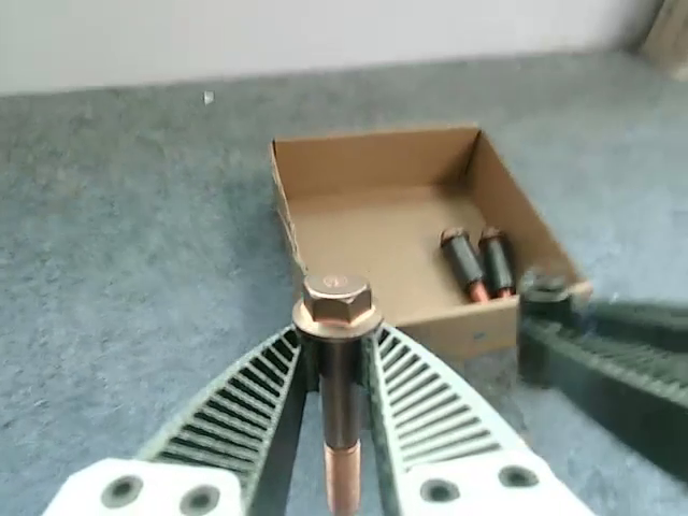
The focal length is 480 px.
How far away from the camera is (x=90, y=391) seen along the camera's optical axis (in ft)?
0.814

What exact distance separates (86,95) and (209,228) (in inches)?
7.41

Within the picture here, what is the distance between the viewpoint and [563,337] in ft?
0.504

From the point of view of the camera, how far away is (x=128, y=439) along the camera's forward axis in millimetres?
234

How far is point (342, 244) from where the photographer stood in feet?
1.065

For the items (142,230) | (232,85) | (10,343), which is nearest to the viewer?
(10,343)

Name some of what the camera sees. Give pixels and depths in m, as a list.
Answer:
- bolt [335,306]: 0.109 m

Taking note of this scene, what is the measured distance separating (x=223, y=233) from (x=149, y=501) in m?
0.268

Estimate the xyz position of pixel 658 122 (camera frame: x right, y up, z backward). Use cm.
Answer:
(29.7, 12.9, -46.0)

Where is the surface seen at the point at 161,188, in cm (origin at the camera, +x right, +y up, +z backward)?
(-13.1, 5.0, -34.8)

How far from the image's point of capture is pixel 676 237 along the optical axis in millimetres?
362

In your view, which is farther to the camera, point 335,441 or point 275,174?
point 275,174

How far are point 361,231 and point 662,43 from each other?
0.418 m

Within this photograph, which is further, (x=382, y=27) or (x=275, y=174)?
(x=382, y=27)

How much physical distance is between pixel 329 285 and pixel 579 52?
1.828ft

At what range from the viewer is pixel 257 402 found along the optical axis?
9.8 cm

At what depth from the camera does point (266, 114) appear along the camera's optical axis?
41.4cm

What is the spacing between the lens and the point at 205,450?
0.085 meters
